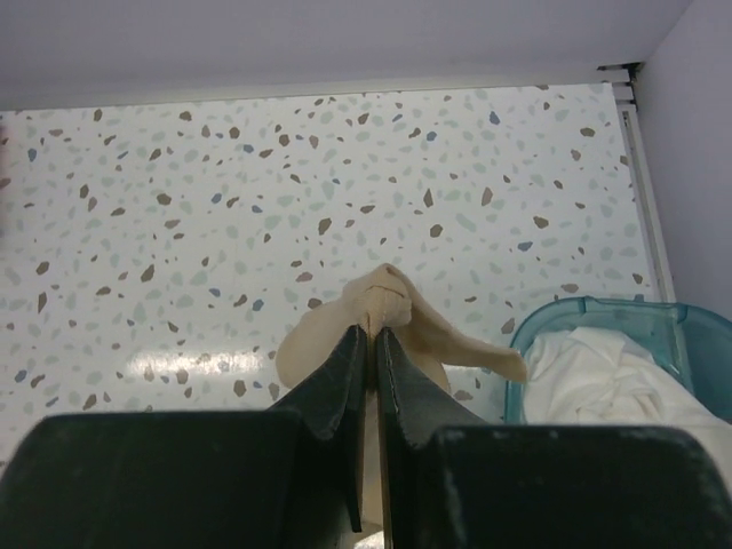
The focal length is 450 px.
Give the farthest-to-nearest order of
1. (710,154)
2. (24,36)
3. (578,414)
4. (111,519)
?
(24,36)
(710,154)
(578,414)
(111,519)

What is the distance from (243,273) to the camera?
0.556 metres

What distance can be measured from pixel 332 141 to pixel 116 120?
1.014 ft

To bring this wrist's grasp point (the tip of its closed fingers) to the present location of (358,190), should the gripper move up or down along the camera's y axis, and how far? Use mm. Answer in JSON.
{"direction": "up", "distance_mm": 135}

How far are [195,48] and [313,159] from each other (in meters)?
0.208

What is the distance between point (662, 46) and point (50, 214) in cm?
84.4

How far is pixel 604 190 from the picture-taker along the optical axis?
1.870 feet

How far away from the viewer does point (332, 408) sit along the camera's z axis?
0.081 meters

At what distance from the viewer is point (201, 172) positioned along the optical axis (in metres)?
0.598

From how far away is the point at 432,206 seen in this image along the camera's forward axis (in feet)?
1.878

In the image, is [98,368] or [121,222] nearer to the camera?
[98,368]

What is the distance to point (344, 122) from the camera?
2.002ft

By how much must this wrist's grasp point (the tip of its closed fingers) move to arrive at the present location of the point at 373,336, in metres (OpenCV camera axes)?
(0.001, -0.001, -0.012)

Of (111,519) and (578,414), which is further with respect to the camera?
(578,414)

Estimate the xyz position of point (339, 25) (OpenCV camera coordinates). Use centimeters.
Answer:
(-4.4, -31.4, 54.9)

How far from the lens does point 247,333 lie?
0.536m

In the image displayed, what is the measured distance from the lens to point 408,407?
3.18 inches

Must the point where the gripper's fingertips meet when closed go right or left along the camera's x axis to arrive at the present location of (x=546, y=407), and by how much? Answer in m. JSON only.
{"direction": "right", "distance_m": 0.172}

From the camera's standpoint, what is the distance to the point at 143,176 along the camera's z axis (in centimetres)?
59.9

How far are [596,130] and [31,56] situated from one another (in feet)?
2.460

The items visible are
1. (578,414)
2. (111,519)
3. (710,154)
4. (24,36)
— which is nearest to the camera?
(111,519)

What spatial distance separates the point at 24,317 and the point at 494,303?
1.893 ft

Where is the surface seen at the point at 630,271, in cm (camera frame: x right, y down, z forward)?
(30.9, -1.2, 54.0)

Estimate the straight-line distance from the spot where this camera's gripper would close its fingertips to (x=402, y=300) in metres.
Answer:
0.017

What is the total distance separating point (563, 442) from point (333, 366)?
7.6cm

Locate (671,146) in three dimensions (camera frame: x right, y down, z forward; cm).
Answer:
(38.7, -17.5, 57.9)

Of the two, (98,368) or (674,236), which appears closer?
(98,368)
